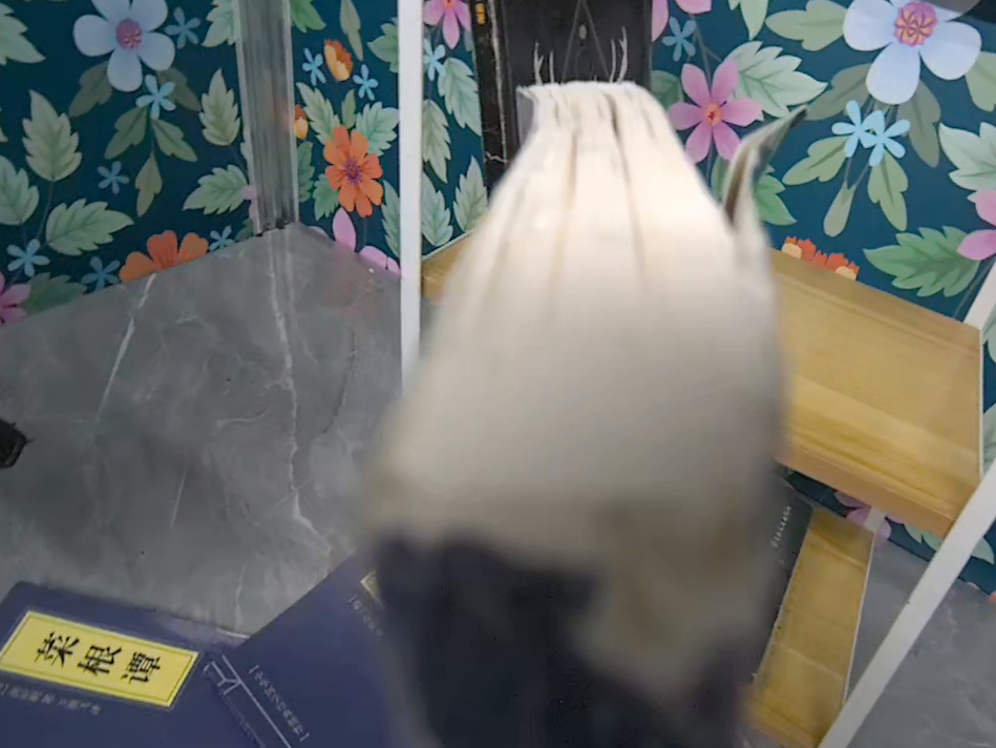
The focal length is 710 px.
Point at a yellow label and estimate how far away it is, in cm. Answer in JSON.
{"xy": [54, 650], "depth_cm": 37.9}
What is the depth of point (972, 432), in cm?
35.4
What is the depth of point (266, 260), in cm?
74.2
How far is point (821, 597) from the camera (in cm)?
48.6
